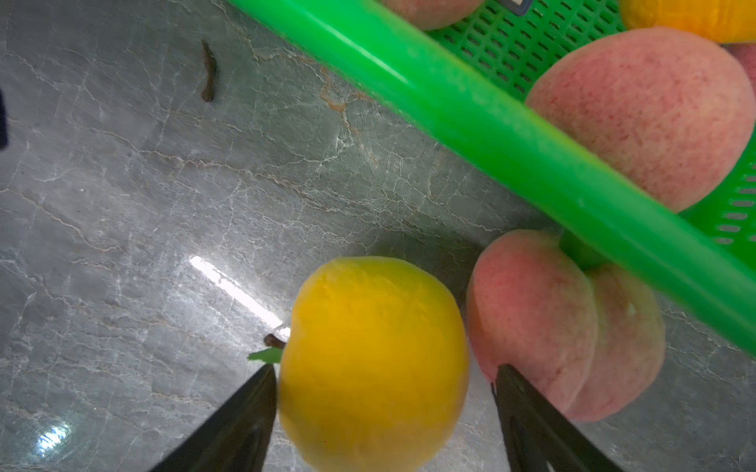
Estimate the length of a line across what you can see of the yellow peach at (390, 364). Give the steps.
Real size ≈ 6.9 cm
Endpoints: (280, 364), (469, 364)
Size in pixels = 469 - 280 = 189 px
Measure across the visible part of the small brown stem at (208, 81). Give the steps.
Real size ≈ 2.9 cm
Endpoints: (208, 102), (209, 47)
Size in pixels = sqrt((209 - 208)^2 + (102 - 47)^2) = 55 px
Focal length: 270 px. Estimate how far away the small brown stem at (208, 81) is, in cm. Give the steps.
Distance from the camera = focal length * real size / size in pixels = 270 * 2.9 / 55 = 14.2 cm
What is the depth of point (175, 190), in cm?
14.7
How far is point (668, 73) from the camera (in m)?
0.09
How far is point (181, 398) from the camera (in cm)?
14.6
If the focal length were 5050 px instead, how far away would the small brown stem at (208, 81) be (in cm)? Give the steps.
Distance from the camera = focal length * real size / size in pixels = 5050 * 2.9 / 55 = 266.3 cm
